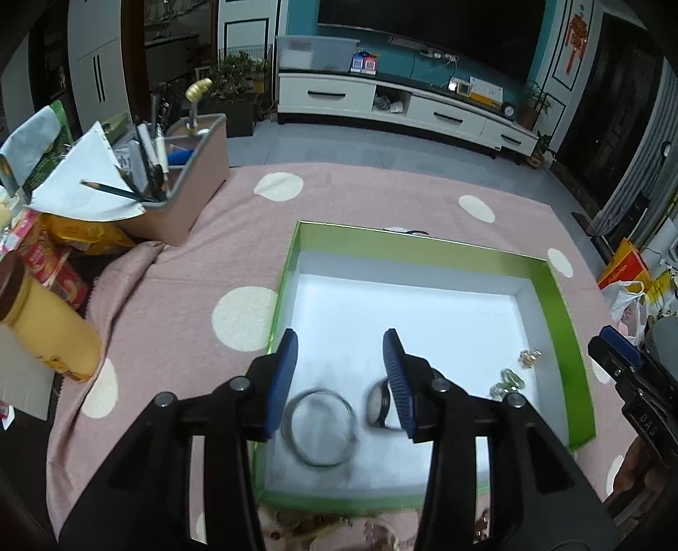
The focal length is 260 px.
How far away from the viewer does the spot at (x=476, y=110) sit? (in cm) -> 137.7 cm or so.
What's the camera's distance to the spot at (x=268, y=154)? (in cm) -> 124.7 cm from the camera.
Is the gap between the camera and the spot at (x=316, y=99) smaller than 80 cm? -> no
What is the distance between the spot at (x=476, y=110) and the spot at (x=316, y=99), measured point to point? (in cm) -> The distance is about 109.5 cm.
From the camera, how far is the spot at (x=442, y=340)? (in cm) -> Around 23.5 cm.
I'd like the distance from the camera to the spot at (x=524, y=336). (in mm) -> Approximately 243 mm.
